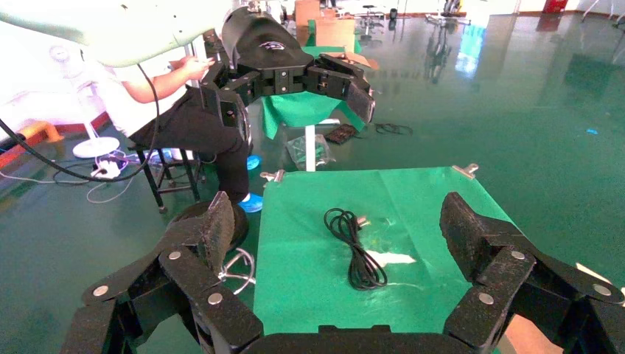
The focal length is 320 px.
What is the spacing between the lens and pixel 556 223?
4.214ft

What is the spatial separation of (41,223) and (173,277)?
1679 millimetres

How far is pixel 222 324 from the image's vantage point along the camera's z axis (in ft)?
0.240

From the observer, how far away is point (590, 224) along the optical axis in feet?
4.183

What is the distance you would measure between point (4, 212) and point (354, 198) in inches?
62.01

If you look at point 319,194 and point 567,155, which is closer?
point 319,194

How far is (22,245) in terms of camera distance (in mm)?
1233

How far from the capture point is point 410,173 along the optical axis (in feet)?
3.081

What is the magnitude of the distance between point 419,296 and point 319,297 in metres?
0.184

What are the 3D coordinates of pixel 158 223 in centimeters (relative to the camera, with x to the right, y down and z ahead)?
(-66.6, 18.1, 136.2)

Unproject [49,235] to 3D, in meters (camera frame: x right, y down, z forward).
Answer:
(-1.064, 0.221, 1.278)

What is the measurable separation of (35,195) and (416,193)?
1722 millimetres

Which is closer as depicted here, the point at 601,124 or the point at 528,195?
the point at 528,195

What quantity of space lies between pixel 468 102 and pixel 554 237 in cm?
137.3

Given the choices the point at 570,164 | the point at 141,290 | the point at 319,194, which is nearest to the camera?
the point at 141,290

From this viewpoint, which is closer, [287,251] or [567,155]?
[287,251]

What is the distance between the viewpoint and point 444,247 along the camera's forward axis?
27.23 inches

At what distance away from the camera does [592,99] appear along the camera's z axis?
2.353 meters

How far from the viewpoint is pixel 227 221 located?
135mm

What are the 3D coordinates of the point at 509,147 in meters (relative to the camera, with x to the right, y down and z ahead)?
(1.095, -0.184, 1.793)

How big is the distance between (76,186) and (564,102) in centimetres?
314.6

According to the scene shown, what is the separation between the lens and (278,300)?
0.589 metres

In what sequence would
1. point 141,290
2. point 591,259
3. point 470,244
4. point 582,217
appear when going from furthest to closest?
point 582,217 > point 591,259 > point 470,244 > point 141,290
